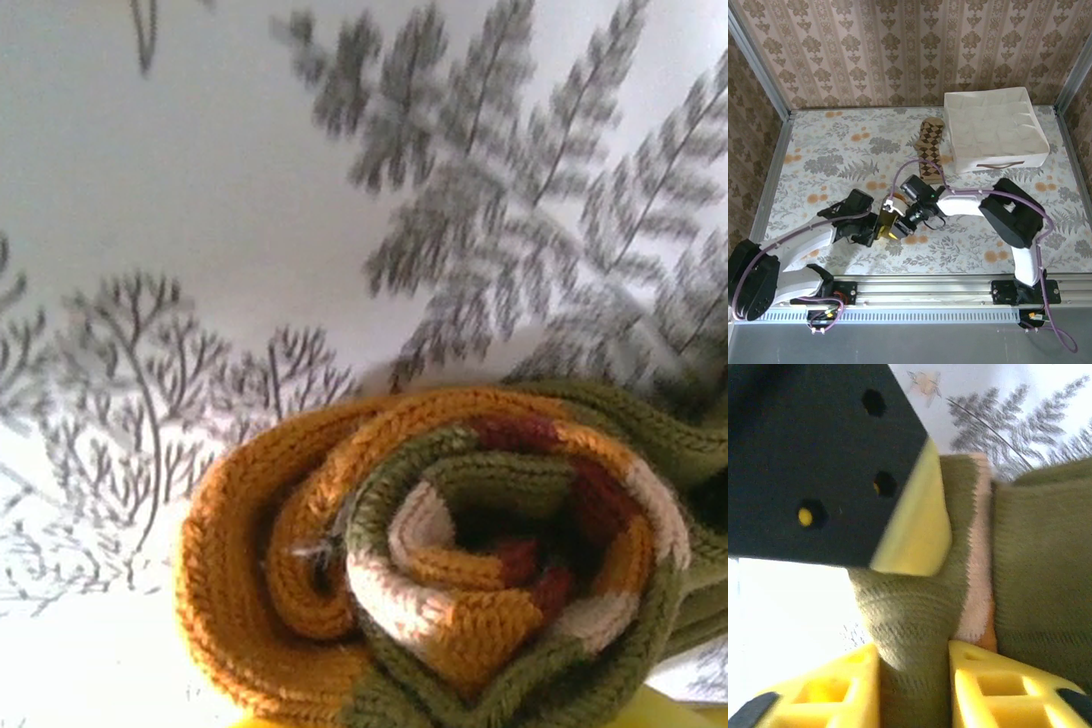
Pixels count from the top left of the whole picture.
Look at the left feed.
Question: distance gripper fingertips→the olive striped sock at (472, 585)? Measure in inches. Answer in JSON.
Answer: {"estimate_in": 1.2}

